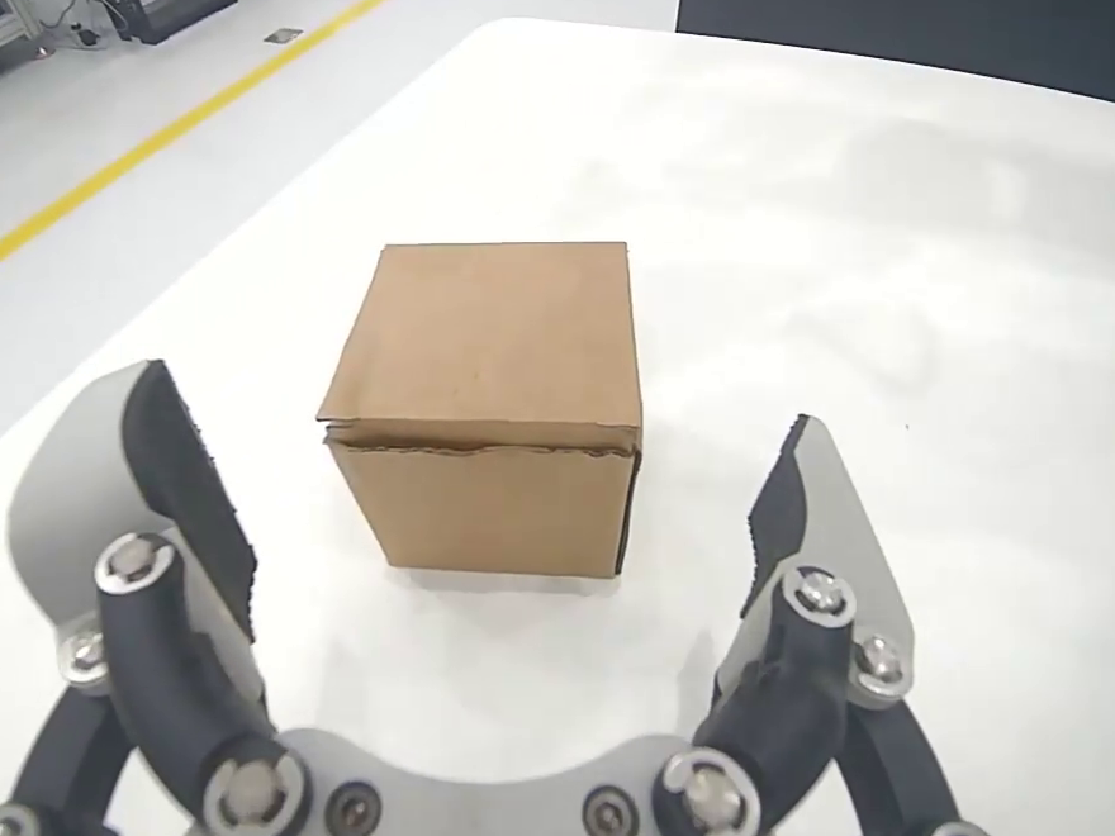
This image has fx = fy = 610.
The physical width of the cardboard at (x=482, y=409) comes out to 8.0 centimetres.
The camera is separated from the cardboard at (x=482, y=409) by 15.1 centimetres.
